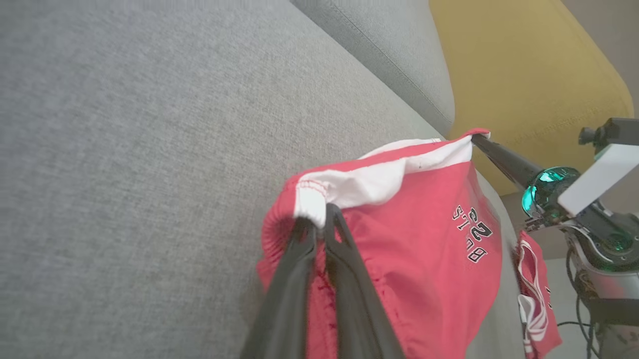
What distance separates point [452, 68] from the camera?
I'd estimate 31.3in.
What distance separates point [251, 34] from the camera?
I'd estimate 7.0in.
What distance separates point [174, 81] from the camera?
I'd estimate 5.0in.
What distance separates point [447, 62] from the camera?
I'd estimate 32.3in.
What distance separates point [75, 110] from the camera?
I'd estimate 3.8in.
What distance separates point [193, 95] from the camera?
I'd estimate 5.1in.
